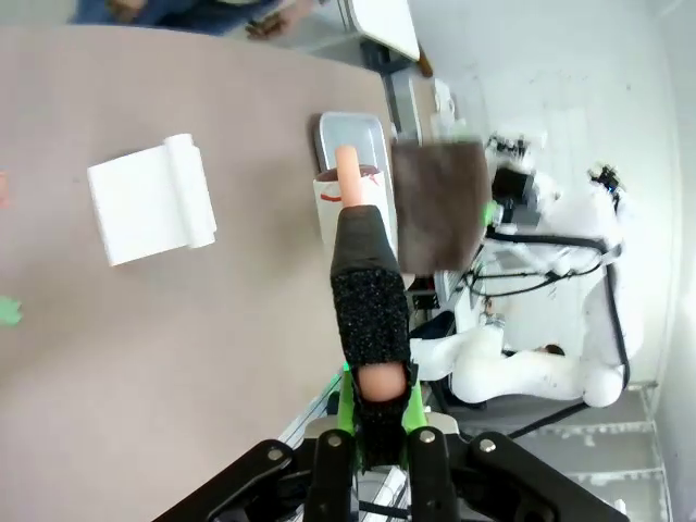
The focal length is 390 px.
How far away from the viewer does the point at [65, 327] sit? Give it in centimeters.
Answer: I'd say 29.8 cm.
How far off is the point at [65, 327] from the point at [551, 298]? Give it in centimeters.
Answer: I'd say 396.3 cm.
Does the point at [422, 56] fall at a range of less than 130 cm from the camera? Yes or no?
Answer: No
